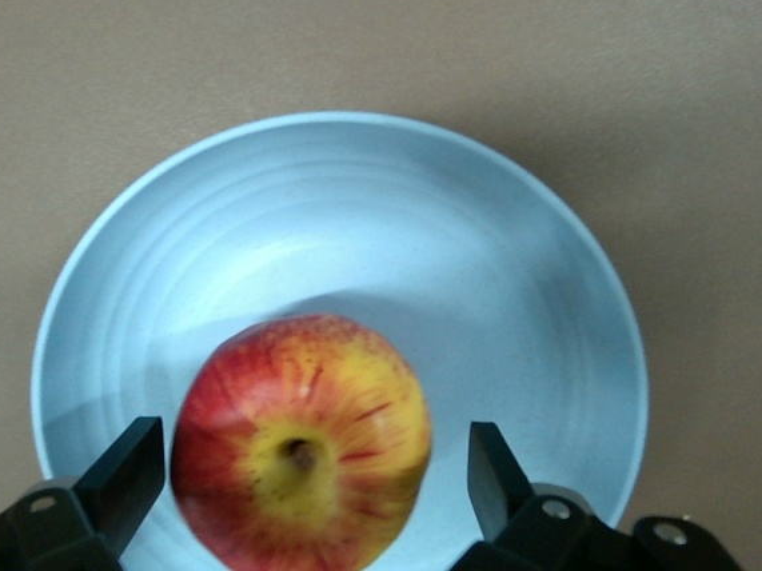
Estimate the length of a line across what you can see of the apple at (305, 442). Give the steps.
True span ~ 6.9 cm
Opposite edges: (174, 442), (430, 442)
Apparent span = 430 - 174 = 256 px
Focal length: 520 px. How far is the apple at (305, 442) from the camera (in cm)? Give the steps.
Depth = focal length * true span / apparent span = 520 * 6.9 / 256 = 14.0 cm
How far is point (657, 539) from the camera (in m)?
0.095
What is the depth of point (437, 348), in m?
0.185
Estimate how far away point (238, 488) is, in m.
0.131
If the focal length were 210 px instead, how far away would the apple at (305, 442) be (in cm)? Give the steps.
Depth = focal length * true span / apparent span = 210 * 6.9 / 256 = 5.7 cm
